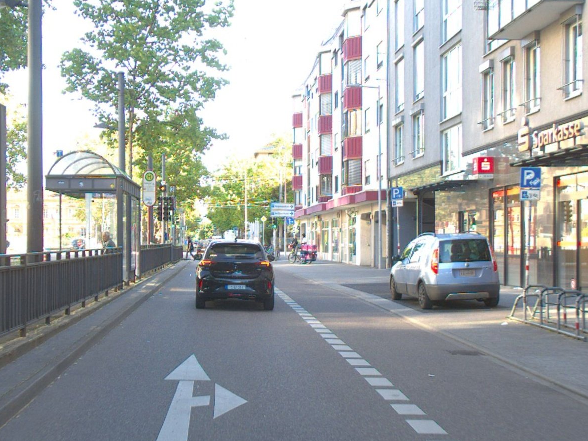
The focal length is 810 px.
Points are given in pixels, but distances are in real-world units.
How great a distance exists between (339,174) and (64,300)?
43873 millimetres

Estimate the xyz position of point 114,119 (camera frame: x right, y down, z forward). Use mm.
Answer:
(-6273, -3361, 27912)

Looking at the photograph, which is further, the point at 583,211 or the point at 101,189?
the point at 583,211

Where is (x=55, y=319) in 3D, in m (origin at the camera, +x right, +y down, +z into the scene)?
(-3.45, 1.36, 11.46)

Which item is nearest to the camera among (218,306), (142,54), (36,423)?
(36,423)

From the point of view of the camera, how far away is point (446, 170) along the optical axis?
31.5m

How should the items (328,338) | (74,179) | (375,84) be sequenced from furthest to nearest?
(375,84), (74,179), (328,338)

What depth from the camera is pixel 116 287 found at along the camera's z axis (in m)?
18.1

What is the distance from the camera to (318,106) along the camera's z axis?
6488 cm

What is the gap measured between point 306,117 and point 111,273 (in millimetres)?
56215

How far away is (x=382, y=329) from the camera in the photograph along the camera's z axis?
13752 millimetres

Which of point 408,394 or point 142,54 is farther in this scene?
point 142,54

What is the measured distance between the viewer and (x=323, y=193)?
58.3m

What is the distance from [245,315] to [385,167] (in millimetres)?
26773

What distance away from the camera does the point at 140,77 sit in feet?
89.9

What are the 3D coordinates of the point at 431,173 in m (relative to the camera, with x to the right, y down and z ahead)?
(5.56, -1.82, 33.06)

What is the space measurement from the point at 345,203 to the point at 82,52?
84.2 feet

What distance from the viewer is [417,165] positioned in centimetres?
3521

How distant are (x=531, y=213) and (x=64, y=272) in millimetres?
18220

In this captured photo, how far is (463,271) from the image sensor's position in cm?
1737

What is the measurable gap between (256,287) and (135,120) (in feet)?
39.7

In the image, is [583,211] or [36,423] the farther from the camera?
[583,211]

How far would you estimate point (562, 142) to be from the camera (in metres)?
19.4
